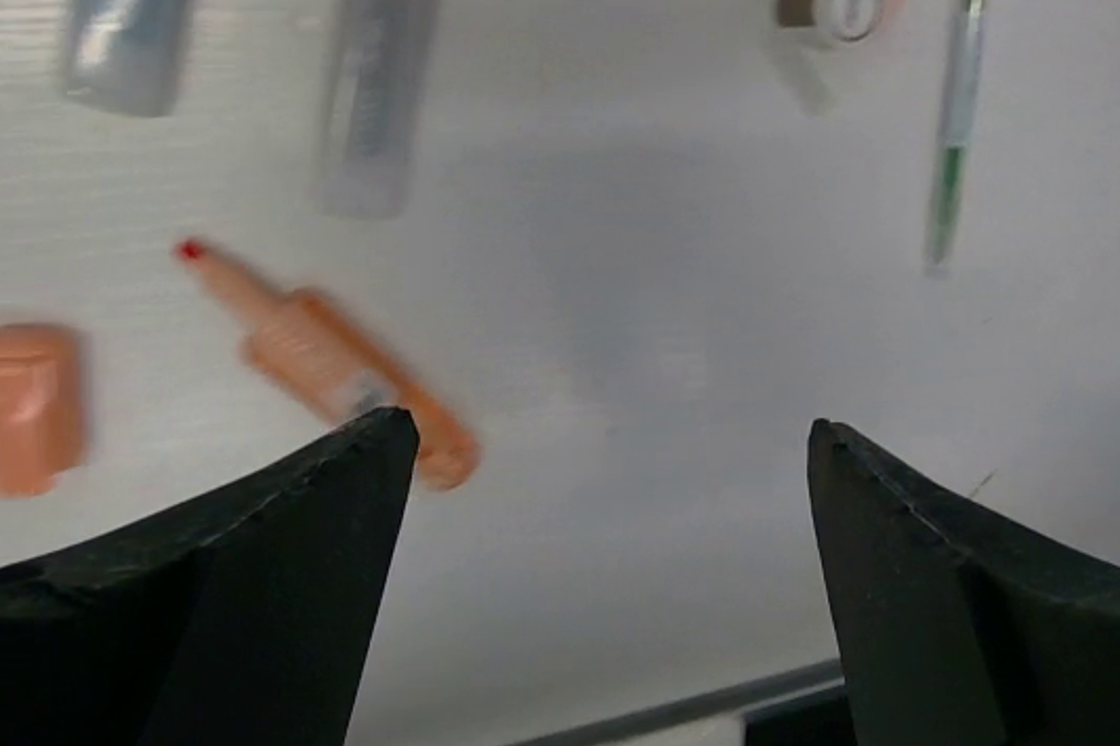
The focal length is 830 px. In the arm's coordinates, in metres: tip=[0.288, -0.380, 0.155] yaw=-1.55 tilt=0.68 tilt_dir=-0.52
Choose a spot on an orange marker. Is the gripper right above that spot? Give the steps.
Orange marker: pixel (305, 343)
Where the gripper would land: (463, 274)
Gap right in the image ≈ -0.050 m
Gap up in the image ≈ -0.015 m
Image right, in the arm's axes = (cos(yaw), sin(yaw)) = (cos(-1.55), sin(-1.55)) = (0.021, -1.000)
Image up, in the arm's axes = (-sin(yaw), cos(yaw)) = (1.000, 0.021)
Move = gap right * image right + gap up * image up = -0.050 * (0.021, -1.000) + (-0.015) * (1.000, 0.021) = (-0.016, 0.050) m
Target = tip + move = (0.288, -0.380) + (-0.016, 0.050) = (0.272, -0.330) m
Distance to move = sqrt((-0.016)^2 + 0.050^2) = 0.052 m
Lined up (within 0.02 m)? 0.052 >= 0.02, so no
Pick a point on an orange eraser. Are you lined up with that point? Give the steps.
Orange eraser: pixel (24, 364)
Where the gripper would land: (463, 274)
Gap right in the image ≈ -0.121 m
Gap up in the image ≈ -0.012 m
Image right, in the arm's axes = (cos(yaw), sin(yaw)) = (cos(-1.55), sin(-1.55)) = (0.021, -1.000)
Image up, in the arm's axes = (-sin(yaw), cos(yaw)) = (1.000, 0.021)
Move = gap right * image right + gap up * image up = -0.121 * (0.021, -1.000) + (-0.012) * (1.000, 0.021) = (-0.015, 0.121) m
Target = tip + move = (0.288, -0.380) + (-0.015, 0.121) = (0.273, -0.259) m
Distance to move = sqrt((-0.015)^2 + 0.121^2) = 0.122 m
Lined up (within 0.02 m)? 0.122 >= 0.02, so no
